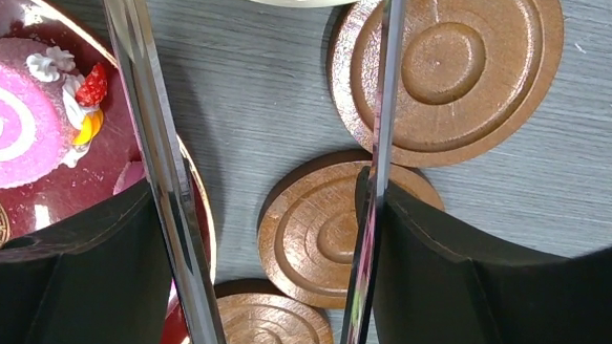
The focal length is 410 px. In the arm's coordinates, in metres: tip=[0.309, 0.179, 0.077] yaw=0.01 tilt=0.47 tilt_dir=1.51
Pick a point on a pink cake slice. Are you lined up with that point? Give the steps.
Pink cake slice: at (11, 132)
Spot straight below the gripper: (267, 110)
Gap right in the image ~ -0.104 m
Gap up in the image ~ 0.007 m, ignoring height (the point only appears below the landing spot because of the viewpoint)
Image right, in the arm's axes = (cos(yaw), sin(yaw)) = (cos(0.01), sin(0.01)) = (1.000, 0.010)
Image up, in the arm's axes = (-sin(yaw), cos(yaw)) = (-0.010, 1.000)
Move = gap right * image right + gap up * image up = -0.104 * (1.000, 0.010) + 0.007 * (-0.010, 1.000) = (-0.104, 0.006) m
Target = tip + move = (0.309, 0.179) + (-0.104, 0.006) = (0.205, 0.185) m
Length of the move = sqrt((-0.104)**2 + 0.006**2) = 0.104 m
Lined up (within 0.02 m)? 0.104 >= 0.02, so no
